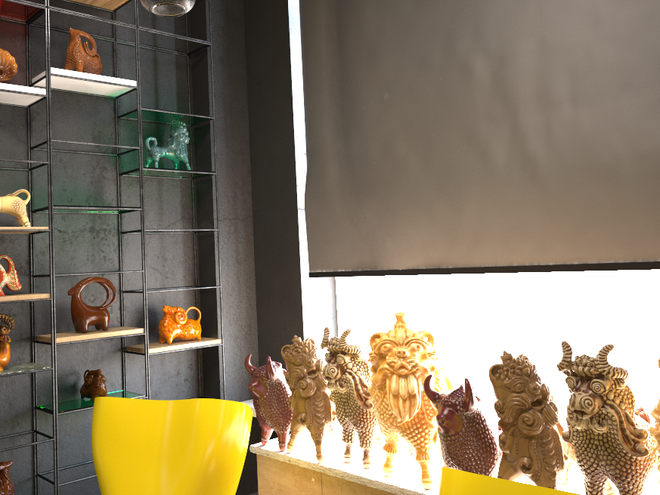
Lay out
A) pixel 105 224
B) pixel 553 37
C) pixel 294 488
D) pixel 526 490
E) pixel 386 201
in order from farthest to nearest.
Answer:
pixel 105 224
pixel 386 201
pixel 294 488
pixel 553 37
pixel 526 490

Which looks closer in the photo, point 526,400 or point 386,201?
point 526,400

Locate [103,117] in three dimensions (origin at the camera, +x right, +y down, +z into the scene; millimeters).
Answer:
(-1296, -743, 3757)

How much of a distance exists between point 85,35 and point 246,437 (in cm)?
227

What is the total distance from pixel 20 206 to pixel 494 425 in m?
2.53

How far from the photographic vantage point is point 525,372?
2197mm

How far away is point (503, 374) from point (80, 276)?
7.87 feet

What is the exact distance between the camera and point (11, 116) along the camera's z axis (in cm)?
341

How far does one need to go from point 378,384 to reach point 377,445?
2.33ft

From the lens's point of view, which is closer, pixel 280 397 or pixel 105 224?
pixel 280 397

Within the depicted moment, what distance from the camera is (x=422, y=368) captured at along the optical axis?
2.50m

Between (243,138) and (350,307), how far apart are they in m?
1.26

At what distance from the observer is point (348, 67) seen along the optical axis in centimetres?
358

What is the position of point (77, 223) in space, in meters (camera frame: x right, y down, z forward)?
(-1.39, -0.13, 3.63)

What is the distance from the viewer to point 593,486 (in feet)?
6.94

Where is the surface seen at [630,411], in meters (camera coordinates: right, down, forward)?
(0.90, 0.49, 2.04)

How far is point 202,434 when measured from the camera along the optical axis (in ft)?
8.25

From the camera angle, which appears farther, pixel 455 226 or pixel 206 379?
pixel 206 379

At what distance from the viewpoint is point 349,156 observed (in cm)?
361

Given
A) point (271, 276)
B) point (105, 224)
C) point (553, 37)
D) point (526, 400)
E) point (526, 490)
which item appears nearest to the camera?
point (526, 490)

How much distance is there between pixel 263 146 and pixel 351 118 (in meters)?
0.79

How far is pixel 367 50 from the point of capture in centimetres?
347

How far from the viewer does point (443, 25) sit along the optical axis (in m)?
3.15
